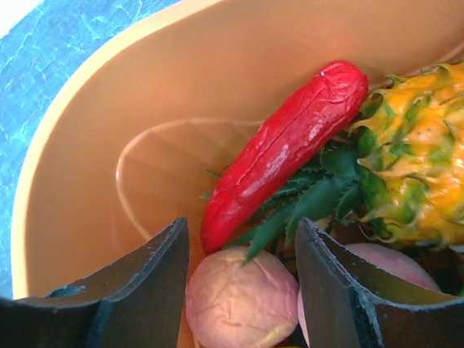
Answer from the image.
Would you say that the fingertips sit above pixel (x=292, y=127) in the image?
No.

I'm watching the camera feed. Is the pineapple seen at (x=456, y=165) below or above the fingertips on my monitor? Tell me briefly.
The pineapple seen at (x=456, y=165) appears above the fingertips in the picture.

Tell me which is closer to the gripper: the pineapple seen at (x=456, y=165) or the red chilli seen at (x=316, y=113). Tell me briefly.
Closer one's the red chilli.

